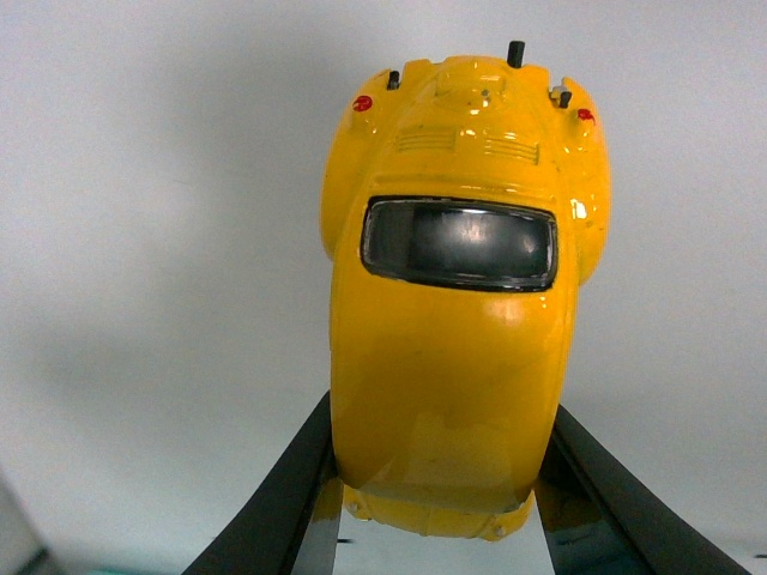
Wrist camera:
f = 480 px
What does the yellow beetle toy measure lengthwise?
3.3 inches
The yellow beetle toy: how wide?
1.4 inches
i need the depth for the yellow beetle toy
2.6 inches
